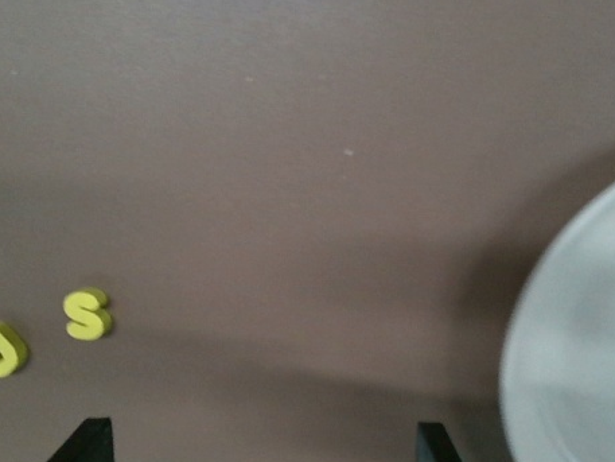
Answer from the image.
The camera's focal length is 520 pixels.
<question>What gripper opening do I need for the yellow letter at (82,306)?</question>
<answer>2 centimeters</answer>
